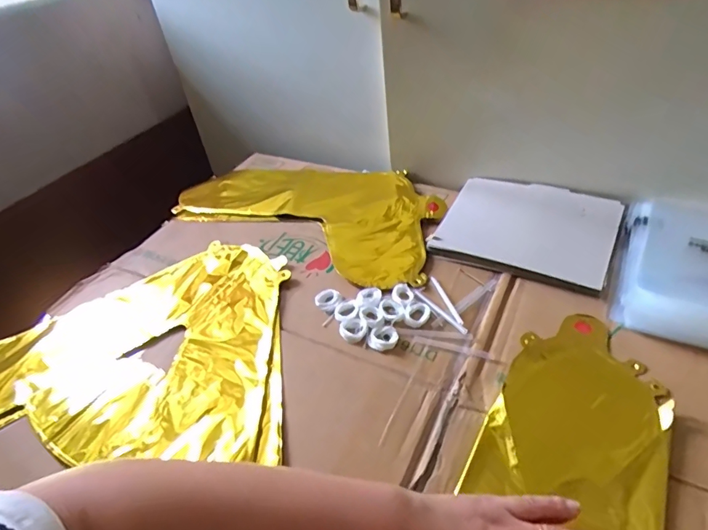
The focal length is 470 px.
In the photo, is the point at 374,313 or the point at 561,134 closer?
the point at 374,313

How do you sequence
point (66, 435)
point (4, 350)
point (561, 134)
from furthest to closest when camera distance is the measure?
point (561, 134) > point (4, 350) > point (66, 435)

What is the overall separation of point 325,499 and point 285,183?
52.0 centimetres

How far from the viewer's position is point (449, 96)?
64.8 cm

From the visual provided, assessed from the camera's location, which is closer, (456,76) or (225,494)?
(225,494)

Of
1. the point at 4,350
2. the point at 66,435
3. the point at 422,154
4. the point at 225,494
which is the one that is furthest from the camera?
the point at 422,154

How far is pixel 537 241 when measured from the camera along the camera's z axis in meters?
0.571

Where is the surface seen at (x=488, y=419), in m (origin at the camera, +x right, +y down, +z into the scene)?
(0.114, 0.132, 0.401)

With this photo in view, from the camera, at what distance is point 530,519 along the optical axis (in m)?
0.333

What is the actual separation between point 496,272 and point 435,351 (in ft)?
0.455

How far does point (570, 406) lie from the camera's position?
40.4 centimetres

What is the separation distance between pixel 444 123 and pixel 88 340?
0.533 m

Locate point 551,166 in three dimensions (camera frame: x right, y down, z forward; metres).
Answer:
(0.273, -0.136, 0.652)

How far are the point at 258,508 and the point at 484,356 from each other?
25.9cm

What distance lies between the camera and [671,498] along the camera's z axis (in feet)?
1.136

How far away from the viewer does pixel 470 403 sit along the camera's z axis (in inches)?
16.75

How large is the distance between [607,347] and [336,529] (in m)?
0.310

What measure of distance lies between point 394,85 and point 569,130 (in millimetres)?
242

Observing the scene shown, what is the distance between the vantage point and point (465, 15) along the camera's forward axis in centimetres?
58.8

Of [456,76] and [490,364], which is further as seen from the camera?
[456,76]

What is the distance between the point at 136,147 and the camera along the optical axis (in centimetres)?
104.1

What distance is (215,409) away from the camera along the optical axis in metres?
0.441

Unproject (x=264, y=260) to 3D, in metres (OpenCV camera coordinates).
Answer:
(-0.114, -0.006, 0.600)
